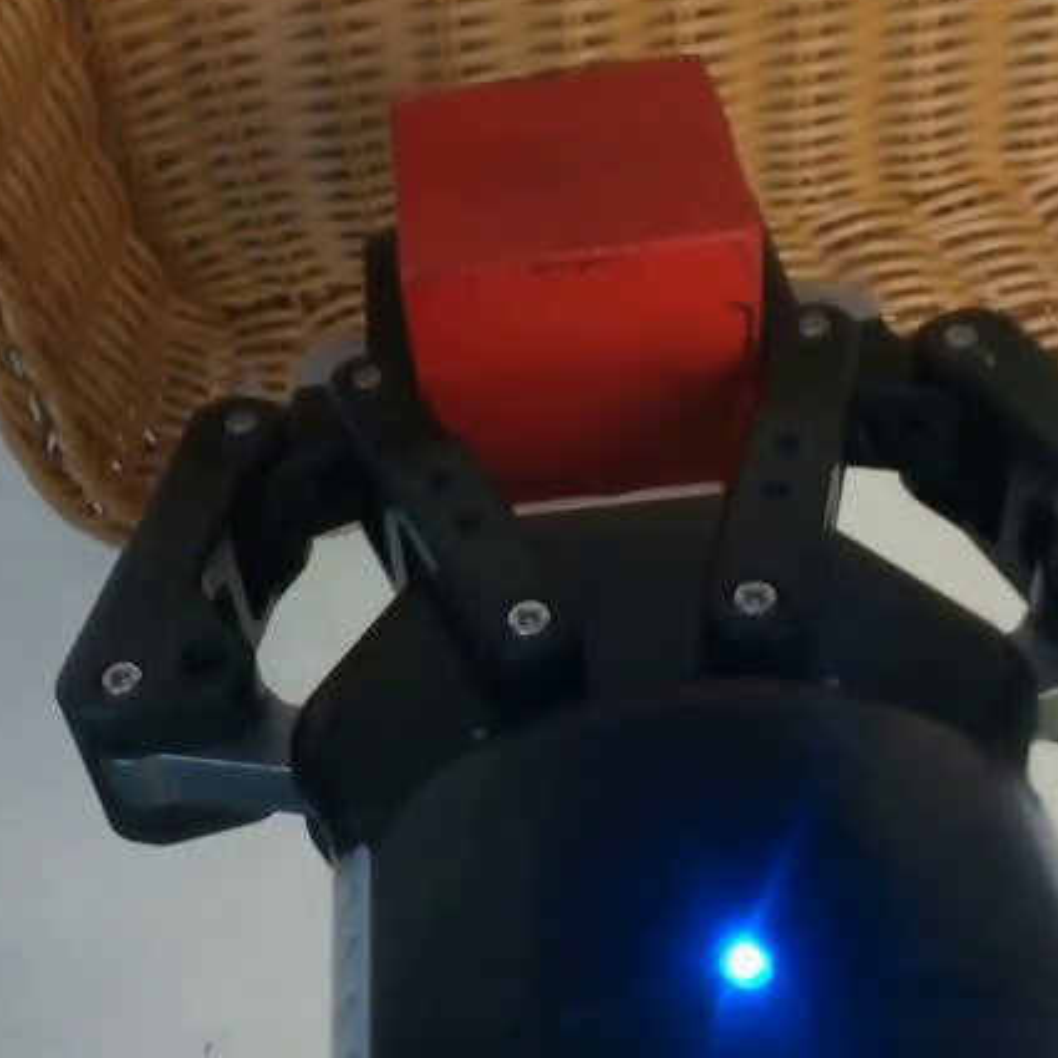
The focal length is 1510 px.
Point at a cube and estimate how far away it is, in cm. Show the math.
Location: (576, 275)
Edge pixels: (405, 309), (766, 261)
Apparent size = √((766 - 405)² + (309 - 261)²) = 364 px
Real size ≈ 4.1 cm
Depth = focal length · real size / apparent size = 1510 · 4.1 / 364 = 17.0 cm
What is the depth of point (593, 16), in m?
0.323
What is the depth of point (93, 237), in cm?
32.3
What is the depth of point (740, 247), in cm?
16.8
